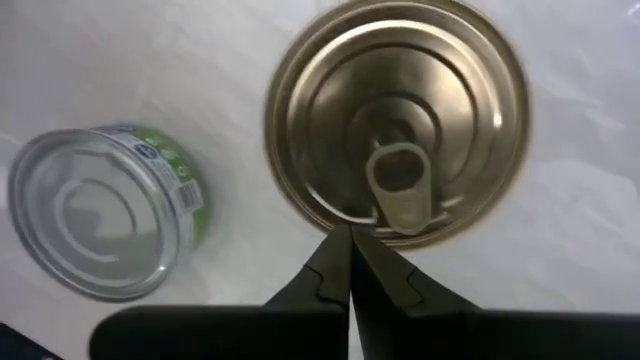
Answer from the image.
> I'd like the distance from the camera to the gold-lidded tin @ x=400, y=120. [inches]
Roughly 4.2 inches
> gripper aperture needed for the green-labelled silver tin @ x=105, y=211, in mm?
Roughly 89 millimeters
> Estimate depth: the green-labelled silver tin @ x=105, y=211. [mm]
Roughly 148 millimeters
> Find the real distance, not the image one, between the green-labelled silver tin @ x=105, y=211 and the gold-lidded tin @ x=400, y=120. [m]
Roughly 0.137 meters
